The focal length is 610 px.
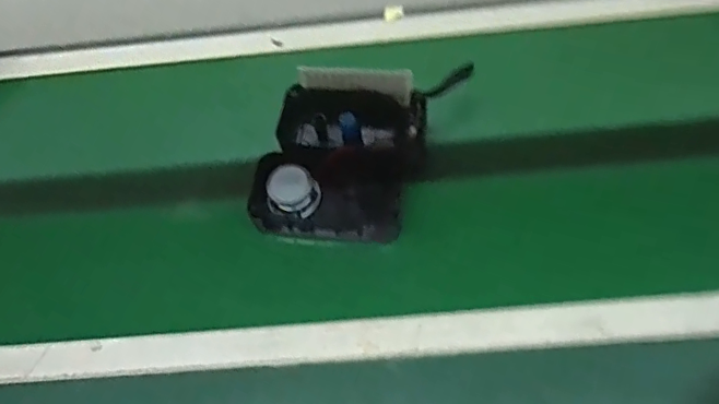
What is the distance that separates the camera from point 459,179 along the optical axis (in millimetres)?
725

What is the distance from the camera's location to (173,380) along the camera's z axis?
67.2 centimetres

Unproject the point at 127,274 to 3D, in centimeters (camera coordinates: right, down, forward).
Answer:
(-34.5, 10.8, 90.8)

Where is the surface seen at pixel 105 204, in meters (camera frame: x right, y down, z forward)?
(-0.366, 0.004, 0.882)

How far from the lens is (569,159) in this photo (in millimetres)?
696

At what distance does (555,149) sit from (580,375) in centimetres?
24.8

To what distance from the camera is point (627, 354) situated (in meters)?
0.634

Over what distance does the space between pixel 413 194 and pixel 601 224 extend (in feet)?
0.720

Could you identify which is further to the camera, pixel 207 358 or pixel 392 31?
pixel 392 31

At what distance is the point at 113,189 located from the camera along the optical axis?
0.880 m

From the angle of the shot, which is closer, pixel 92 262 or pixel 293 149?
pixel 293 149

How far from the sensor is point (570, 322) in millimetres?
648

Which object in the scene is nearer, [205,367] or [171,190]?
[205,367]

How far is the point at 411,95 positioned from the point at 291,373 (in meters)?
0.356

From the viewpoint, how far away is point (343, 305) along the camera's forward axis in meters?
0.873

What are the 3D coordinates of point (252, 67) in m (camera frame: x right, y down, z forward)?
(-0.159, -0.201, 0.911)

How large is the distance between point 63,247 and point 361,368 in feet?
1.635

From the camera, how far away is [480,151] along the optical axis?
71.8cm

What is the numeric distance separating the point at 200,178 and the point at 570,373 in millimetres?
555

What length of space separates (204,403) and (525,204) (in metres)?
0.422

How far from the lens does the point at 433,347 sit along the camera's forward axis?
2.136 ft
